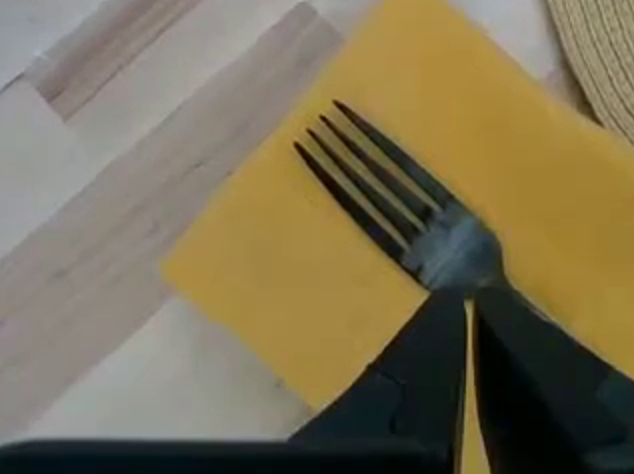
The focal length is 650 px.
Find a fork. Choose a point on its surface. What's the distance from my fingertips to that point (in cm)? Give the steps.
Where the fingertips would meet: pixel (449, 323), depth ~ 11.0 cm
Fork: pixel (427, 231), depth ~ 18.6 cm
Forward = object depth - fingertip depth = 18.6 - 11.0 = 7.6 cm
Right of the fingertips ~ 0.0 cm
Down from the fingertips ~ -1.3 cm
Straight-line distance = sqrt(forward**2 + right**2 + down**2) = sqrt(7.6**2 + 0.0**2 + (-1.3)**2) = 7.7 cm
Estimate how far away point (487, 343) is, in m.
0.082
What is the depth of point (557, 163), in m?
0.191
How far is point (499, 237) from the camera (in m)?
0.188
